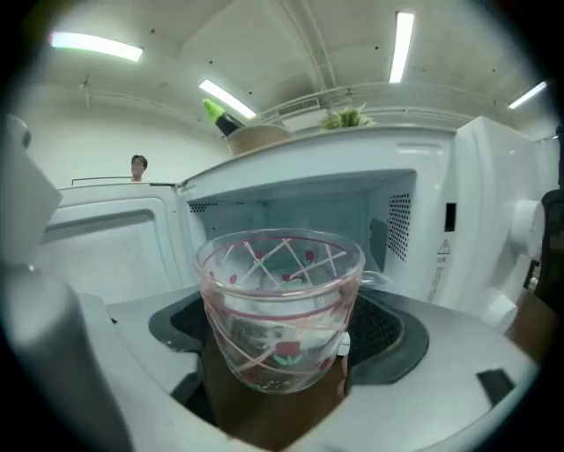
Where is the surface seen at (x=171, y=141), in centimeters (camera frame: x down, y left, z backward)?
(-179.4, 241.3, -213.5)

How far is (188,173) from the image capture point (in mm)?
2626

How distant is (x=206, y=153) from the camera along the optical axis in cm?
299.5

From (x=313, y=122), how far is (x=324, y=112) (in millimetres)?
410

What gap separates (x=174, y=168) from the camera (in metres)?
2.31

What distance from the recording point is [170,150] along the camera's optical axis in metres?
2.16

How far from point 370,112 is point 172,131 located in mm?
4238

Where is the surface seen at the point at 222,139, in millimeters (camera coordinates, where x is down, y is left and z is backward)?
(-2523, 1771, -3389)

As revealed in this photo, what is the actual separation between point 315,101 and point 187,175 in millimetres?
3186

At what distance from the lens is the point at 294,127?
285.6 centimetres

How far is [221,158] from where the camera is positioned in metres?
3.45

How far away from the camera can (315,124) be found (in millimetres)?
2759

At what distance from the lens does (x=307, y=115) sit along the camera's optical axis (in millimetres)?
2374

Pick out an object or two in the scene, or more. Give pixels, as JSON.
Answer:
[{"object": "white microwave", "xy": [458, 229]}, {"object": "clear glass cup", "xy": [280, 309]}]
